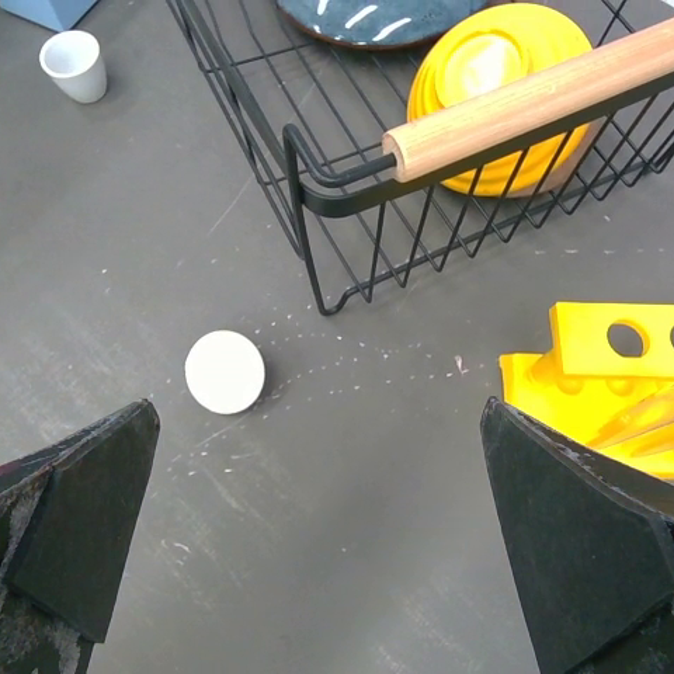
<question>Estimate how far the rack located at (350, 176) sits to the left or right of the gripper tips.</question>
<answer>10 mm to the right.</answer>
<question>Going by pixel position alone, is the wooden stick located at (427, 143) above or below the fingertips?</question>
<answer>Above.</answer>
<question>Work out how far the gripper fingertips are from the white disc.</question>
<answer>210 mm.</answer>
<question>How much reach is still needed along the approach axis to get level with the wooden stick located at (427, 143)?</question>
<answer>91 mm.</answer>
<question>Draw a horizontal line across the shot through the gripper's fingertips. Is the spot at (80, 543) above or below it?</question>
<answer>Below.</answer>
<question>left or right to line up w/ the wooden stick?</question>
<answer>Right.</answer>
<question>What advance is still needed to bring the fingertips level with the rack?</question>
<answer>84 mm.</answer>
